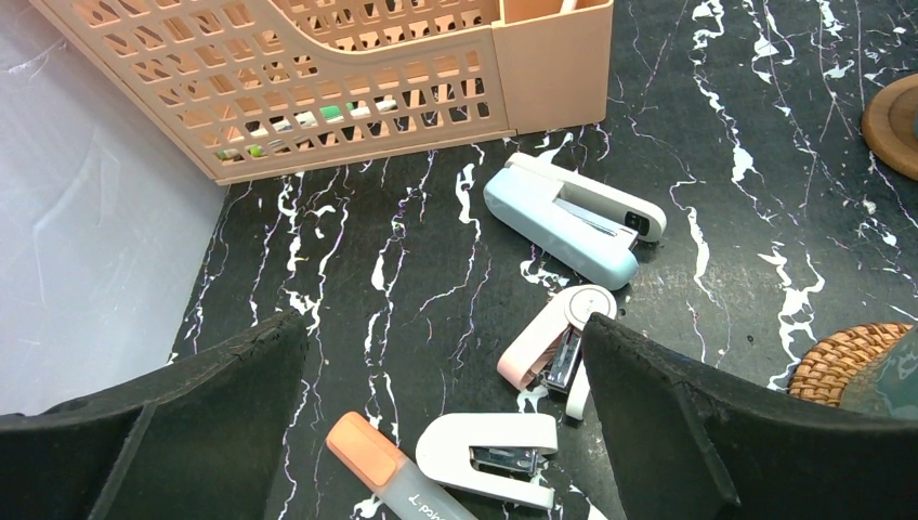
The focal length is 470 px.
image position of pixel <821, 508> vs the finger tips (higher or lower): lower
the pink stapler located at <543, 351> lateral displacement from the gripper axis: right by 5.0 centimeters
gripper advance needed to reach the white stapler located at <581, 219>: 11.1 centimeters
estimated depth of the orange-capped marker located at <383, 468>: 23.2 centimeters
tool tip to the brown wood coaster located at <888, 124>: 30.3 centimeters
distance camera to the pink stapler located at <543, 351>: 23.9 centimeters
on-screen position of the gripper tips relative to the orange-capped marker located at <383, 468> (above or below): above
